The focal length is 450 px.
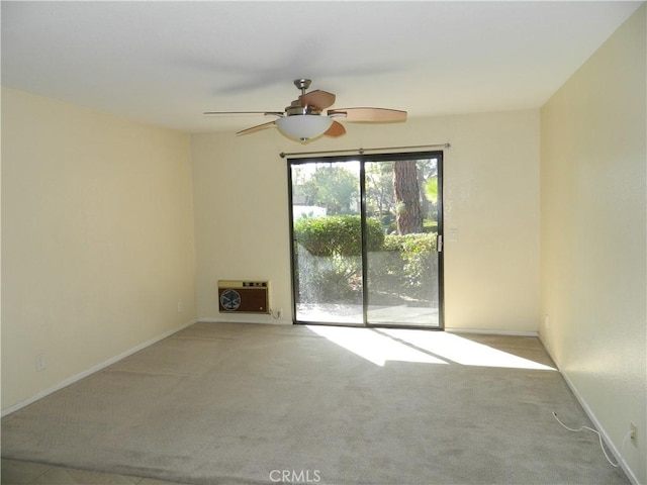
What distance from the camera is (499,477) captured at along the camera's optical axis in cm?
232

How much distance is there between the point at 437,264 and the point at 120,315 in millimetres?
3242

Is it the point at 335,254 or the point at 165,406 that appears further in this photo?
the point at 335,254

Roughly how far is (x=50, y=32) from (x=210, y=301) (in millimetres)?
3797

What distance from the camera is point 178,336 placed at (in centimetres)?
497

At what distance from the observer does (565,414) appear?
2.95 m

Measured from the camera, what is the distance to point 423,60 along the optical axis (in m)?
2.82

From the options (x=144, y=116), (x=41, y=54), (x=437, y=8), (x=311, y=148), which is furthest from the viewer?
(x=311, y=148)

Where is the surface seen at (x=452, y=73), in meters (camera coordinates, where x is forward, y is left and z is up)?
(3.13, -0.89, 1.17)

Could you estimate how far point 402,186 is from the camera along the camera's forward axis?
4.91 metres

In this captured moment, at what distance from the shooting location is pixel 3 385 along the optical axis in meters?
3.11

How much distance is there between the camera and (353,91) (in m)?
3.52

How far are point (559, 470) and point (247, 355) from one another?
2.77 meters

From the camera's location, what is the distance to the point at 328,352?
4355 millimetres

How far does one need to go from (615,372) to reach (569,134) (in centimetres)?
176

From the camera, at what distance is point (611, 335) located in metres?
2.49

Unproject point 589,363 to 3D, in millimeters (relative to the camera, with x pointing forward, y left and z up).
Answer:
(2861, -1688, -765)

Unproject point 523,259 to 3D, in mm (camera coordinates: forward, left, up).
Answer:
(4648, -2055, -172)

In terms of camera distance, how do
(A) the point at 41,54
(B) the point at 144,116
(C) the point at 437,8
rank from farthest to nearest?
(B) the point at 144,116
(A) the point at 41,54
(C) the point at 437,8

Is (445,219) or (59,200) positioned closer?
(59,200)

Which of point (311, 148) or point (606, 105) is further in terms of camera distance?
point (311, 148)

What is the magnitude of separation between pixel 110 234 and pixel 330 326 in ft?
8.30

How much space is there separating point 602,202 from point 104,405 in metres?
3.55
